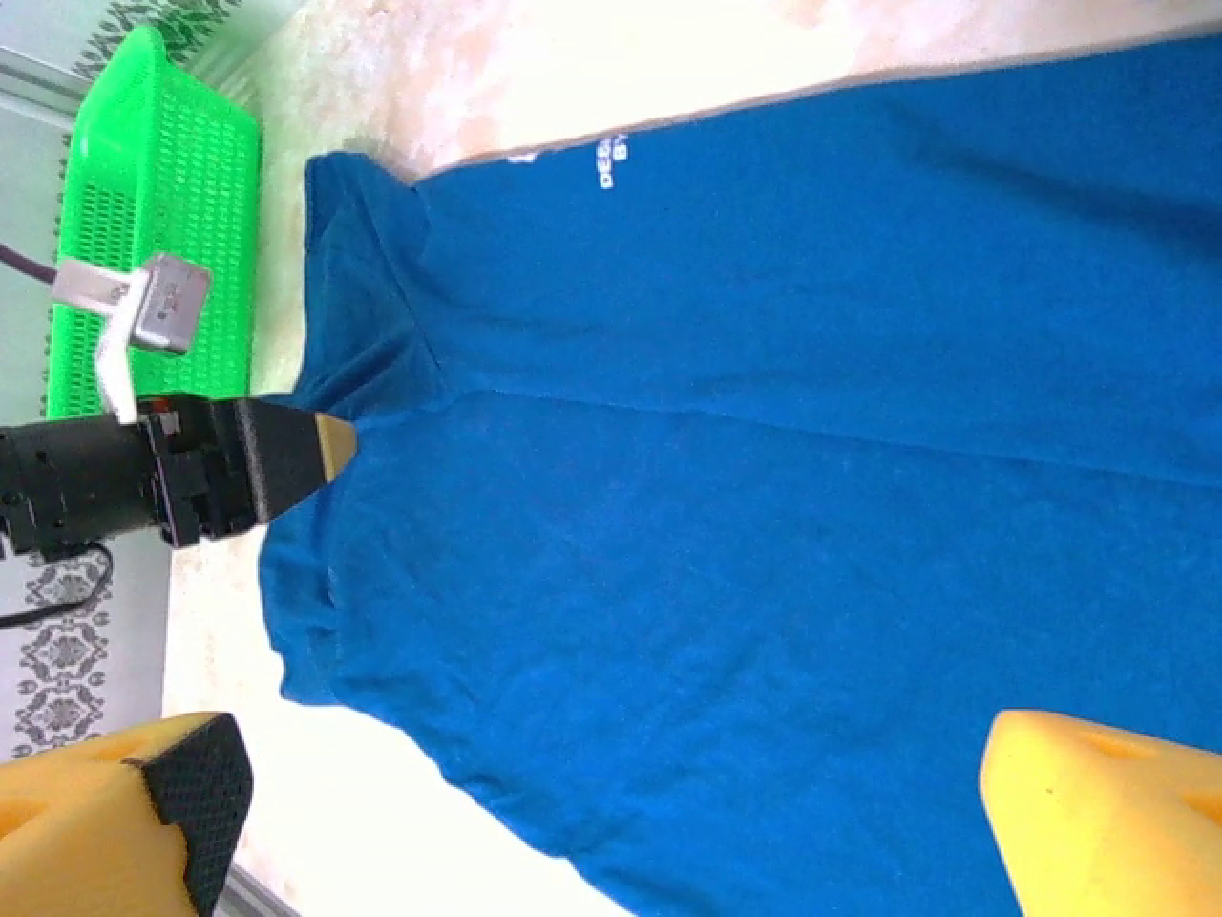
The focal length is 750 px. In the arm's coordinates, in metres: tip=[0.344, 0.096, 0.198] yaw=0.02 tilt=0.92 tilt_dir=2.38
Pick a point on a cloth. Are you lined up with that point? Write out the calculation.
Cloth: pixel (764, 478)
Spot straight below the gripper: (1028, 643)
Gap right in the picture ≈ -0.088 m
Gap up in the picture ≈ 0.059 m
Picture right, in the arm's axes = (cos(yaw), sin(yaw)) = (cos(0.02), sin(0.02)) = (1.000, 0.020)
Picture up, in the arm's axes = (-sin(yaw), cos(yaw)) = (-0.020, 1.000)
Move = gap right × picture right + gap up × picture up = -0.088 × (1.000, 0.020) + 0.059 × (-0.020, 1.000) = (-0.089, 0.057) m
New position = tip + move = (0.344, 0.096) + (-0.089, 0.057) = (0.255, 0.153) m
Distance to move = √((-0.089)² + 0.057²) = 0.106 m
Lined up (within 0.02 m)? 0.106 ≥ 0.02, so no
